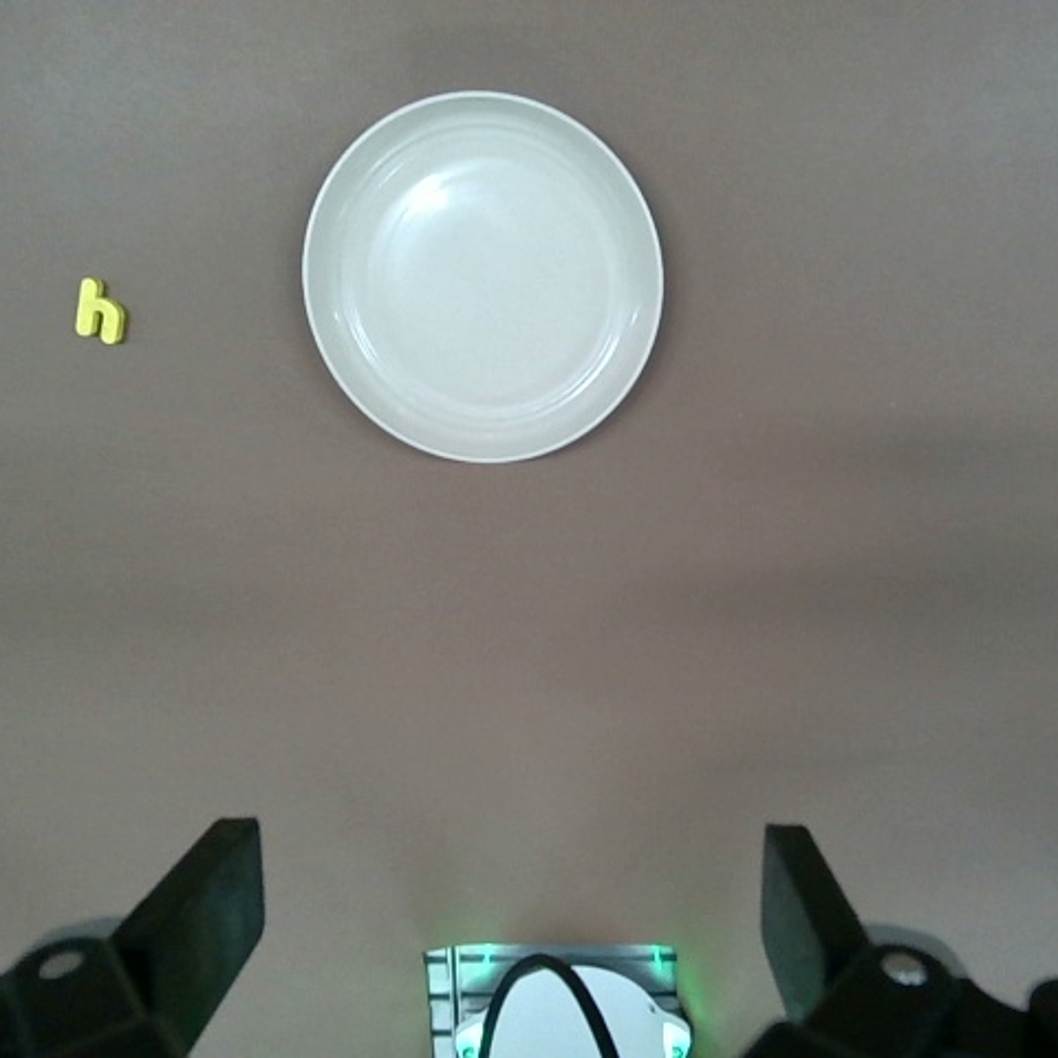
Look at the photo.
The real width of the plate is roughly 0.198 metres.
From where the picture was taken, the plate is about 0.485 metres away.
